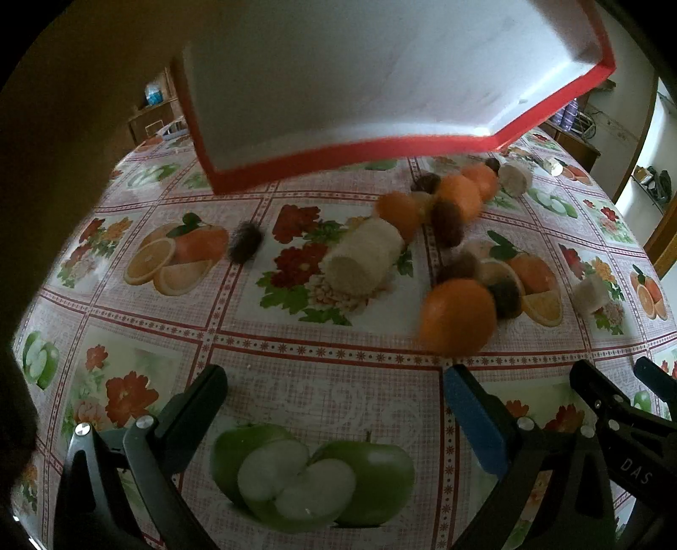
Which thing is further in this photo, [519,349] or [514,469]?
[519,349]

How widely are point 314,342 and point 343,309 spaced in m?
0.02

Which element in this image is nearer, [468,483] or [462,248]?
[468,483]

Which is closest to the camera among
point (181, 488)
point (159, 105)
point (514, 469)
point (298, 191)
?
point (514, 469)

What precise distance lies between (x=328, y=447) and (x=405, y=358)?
54mm

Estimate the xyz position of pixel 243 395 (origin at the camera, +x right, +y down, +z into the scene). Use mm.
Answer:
(-41, 47, 106)

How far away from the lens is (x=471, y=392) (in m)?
0.08

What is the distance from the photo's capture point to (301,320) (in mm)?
128

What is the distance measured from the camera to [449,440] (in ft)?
0.30

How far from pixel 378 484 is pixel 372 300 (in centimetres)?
9.0

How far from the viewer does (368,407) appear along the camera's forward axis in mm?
104

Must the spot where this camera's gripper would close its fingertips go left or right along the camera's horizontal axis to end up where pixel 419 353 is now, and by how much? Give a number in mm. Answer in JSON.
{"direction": "right", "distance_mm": 41}

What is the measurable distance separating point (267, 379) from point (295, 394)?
15 millimetres

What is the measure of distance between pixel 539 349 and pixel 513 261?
0.07 meters

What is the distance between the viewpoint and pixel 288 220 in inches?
6.77

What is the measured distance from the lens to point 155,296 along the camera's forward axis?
13.6cm

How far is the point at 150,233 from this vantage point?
0.554 ft

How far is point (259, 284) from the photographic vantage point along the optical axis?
0.14m

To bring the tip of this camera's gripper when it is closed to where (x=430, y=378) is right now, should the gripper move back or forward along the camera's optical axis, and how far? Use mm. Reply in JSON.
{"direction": "back", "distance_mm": 20}

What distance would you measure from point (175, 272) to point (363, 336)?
0.410ft

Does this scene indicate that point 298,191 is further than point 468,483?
Yes

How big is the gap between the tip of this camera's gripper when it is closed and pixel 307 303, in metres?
0.03

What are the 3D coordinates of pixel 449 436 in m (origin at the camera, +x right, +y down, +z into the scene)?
(0.051, 0.064, 0.094)

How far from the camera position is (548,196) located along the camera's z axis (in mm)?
215

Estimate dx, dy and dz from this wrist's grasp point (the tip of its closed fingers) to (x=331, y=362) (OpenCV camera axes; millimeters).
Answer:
(-1, -2, -15)

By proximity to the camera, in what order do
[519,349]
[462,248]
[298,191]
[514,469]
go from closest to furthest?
1. [514,469]
2. [519,349]
3. [462,248]
4. [298,191]

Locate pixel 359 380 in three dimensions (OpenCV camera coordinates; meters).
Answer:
(0.011, 0.040, 0.111)
